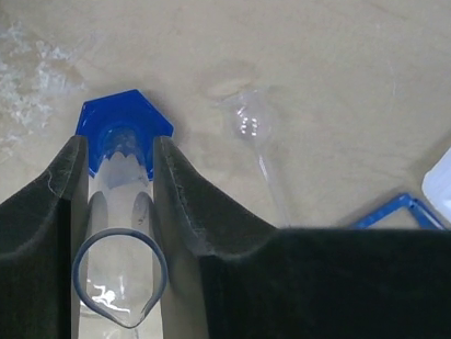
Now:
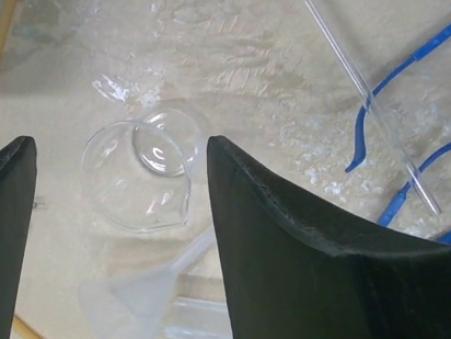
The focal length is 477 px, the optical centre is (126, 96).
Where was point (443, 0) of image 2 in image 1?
[370, 188]
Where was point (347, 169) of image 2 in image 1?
hidden
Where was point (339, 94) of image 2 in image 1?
hidden
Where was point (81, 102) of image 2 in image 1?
hidden
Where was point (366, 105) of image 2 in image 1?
hidden
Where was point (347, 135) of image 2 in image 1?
hidden
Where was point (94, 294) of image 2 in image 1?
out of view
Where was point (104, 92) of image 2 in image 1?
hidden
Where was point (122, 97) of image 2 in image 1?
hidden
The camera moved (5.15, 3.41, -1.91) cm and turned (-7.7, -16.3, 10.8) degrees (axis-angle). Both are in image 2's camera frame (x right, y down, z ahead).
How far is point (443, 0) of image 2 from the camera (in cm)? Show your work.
In image 1: (370, 188)
Lens distortion: too large to triangulate
Depth by eye ≈ 24.0 cm
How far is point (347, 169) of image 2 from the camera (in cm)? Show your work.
In image 1: hidden, so can't triangulate
Depth by eye ≈ 26.8 cm
